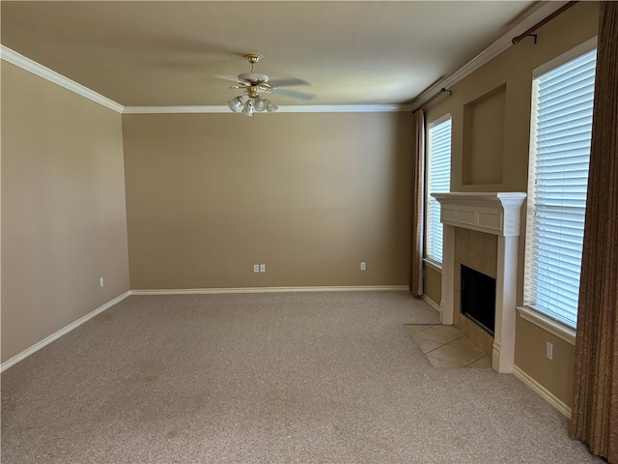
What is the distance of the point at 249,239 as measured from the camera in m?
5.68

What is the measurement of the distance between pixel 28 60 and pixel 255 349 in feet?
11.1

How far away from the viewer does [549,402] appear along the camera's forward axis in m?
2.62

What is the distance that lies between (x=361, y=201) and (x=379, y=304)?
1535 mm

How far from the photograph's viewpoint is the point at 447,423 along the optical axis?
2.41 metres

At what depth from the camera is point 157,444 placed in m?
2.24

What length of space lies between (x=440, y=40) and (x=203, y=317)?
3.82m

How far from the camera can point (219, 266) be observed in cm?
571

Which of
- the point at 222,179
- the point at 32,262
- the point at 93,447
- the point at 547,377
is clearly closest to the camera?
the point at 93,447

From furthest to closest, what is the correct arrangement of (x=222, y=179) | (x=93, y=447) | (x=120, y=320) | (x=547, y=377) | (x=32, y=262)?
(x=222, y=179) > (x=120, y=320) > (x=32, y=262) > (x=547, y=377) > (x=93, y=447)

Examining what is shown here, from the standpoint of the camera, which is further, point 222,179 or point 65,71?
point 222,179

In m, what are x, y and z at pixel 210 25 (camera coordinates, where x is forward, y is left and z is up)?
(2.76, 0.72, 1.50)

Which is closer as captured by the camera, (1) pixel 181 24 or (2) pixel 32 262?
(1) pixel 181 24

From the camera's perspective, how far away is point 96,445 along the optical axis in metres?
2.23

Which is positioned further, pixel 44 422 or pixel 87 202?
pixel 87 202

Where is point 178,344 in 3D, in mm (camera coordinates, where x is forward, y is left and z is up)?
(3760, 1295, -1114)

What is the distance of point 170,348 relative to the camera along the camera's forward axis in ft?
12.0

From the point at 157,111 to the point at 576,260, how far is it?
17.4ft

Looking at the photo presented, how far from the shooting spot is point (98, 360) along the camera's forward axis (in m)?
3.41

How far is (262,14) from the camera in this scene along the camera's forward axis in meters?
2.59

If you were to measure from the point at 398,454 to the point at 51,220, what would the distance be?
151 inches

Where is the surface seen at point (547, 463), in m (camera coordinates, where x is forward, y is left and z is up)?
(2.04, -1.28, -1.24)

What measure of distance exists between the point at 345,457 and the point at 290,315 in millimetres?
2563
